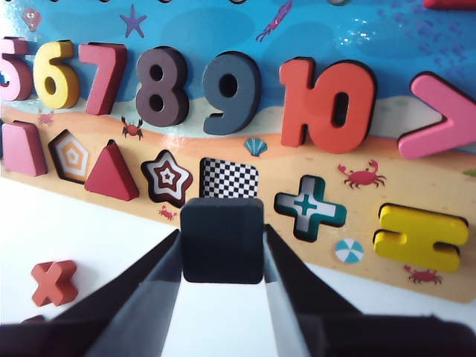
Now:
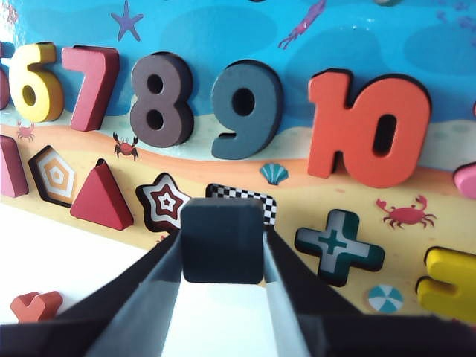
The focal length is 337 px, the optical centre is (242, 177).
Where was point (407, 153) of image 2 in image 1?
[357, 123]
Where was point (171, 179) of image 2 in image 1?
[171, 156]
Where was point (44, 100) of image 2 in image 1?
[63, 90]
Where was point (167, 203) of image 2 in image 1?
[168, 177]
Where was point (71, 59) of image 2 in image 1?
[86, 53]
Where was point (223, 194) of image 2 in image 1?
[214, 167]
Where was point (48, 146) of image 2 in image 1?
[65, 130]
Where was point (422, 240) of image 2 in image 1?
[375, 198]
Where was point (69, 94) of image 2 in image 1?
[84, 83]
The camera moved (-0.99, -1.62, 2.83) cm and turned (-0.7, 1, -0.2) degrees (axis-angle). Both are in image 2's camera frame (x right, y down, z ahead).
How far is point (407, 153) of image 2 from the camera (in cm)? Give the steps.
Match in image 1: (357, 123)
Lens distortion: small
Without the rotation = (357, 123) rotated by (0.7, -1, 0.2) degrees = (351, 119)
Parallax in x = 351 − 407 = -56 px
Pixels from centre = 351 − 242 = 109 px
Depth = (focal length × move right − pixels from centre × move ahead) ÷ parallax = (337 × (-0.99) − 109 × 2.83) ÷ (-56) = (-333.63 − 308.47) ÷ (-56) = -642.1 ÷ (-56) = 11.5 cm
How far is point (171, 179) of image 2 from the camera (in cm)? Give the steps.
Match in image 1: (171, 156)
Lens distortion: small
Without the rotation = (171, 156) rotated by (0.7, -1, 0.2) degrees = (165, 152)
Parallax in y = 152 − 179 = -27 px
Pixels from centre = 152 − 177 = -25 px
Depth = (focal length × move down − pixels from centre × move ahead) ÷ parallax = (337 × (-1.62) − (-25) × 2.83) ÷ (-27) = (-545.94 − (-70.75)) ÷ (-27) = -475.19 ÷ (-27) = 17.6 cm
